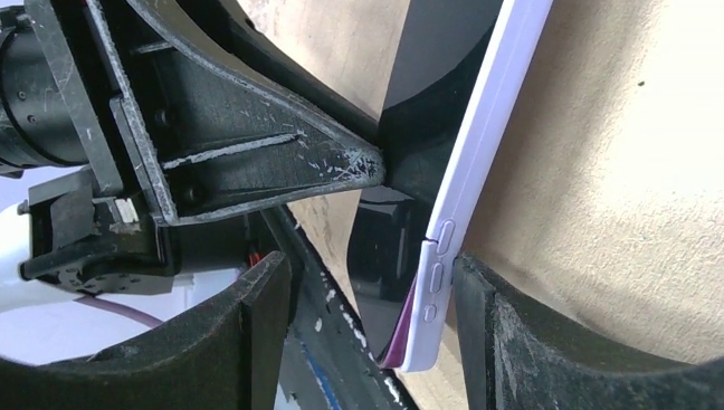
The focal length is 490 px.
Between point (x=270, y=283) and point (x=363, y=371), what's closest to the camera? Reply in plain English.
=> Point (x=270, y=283), I think.
Point (x=393, y=269) is how far from point (x=657, y=310) (centimeters)? Reply in plain English.
=> Around 8.2cm.
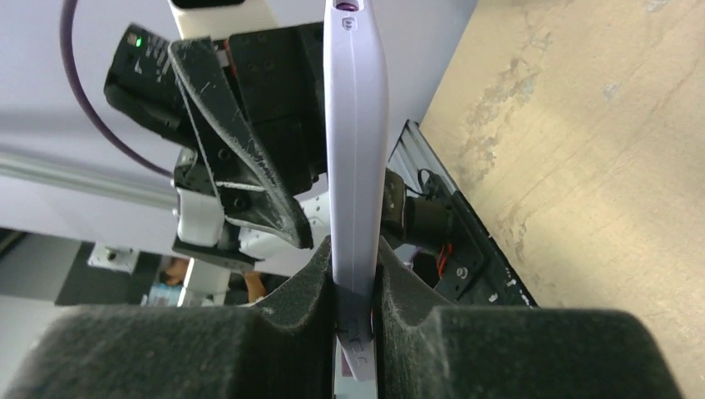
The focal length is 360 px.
Between point (x=36, y=263) and point (x=495, y=357), what's closest to the camera? Reply in plain English.
=> Point (x=495, y=357), I think.
Point (x=121, y=281) is how far from point (x=36, y=263) (centimeters)? Reply in plain English.
=> Around 248.0cm.
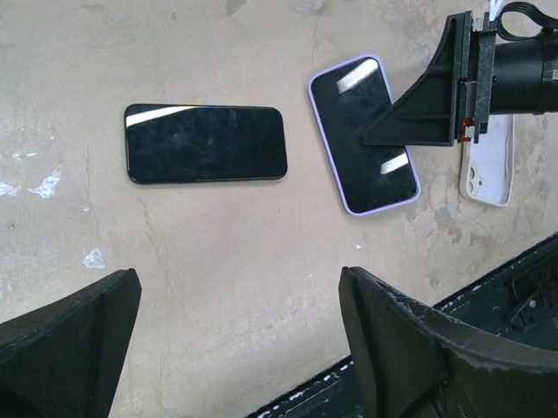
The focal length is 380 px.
Between point (x=172, y=139) and point (x=554, y=146), what's closest to the camera? Reply in plain English.
=> Point (x=172, y=139), I think.
Point (x=411, y=306) is how far from point (x=43, y=360) (centimeters)? Reply in plain English.
=> Around 9.3cm.
